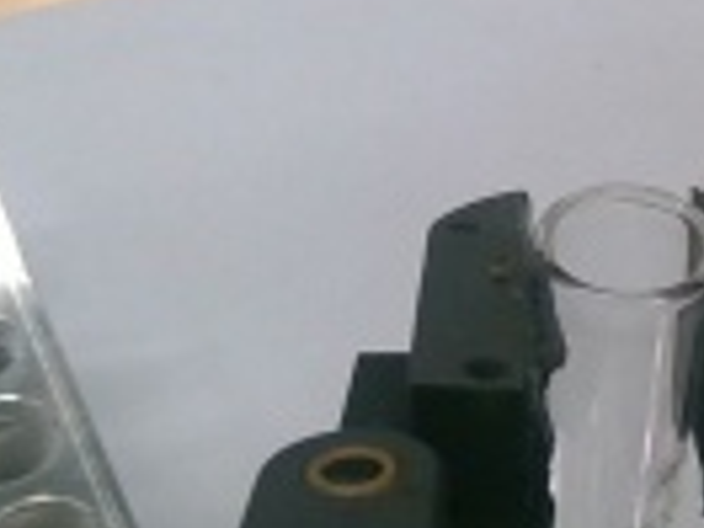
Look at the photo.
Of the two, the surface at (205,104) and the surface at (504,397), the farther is the surface at (205,104).
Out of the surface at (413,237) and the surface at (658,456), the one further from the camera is the surface at (413,237).
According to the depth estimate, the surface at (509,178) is 14.6 inches from the camera.
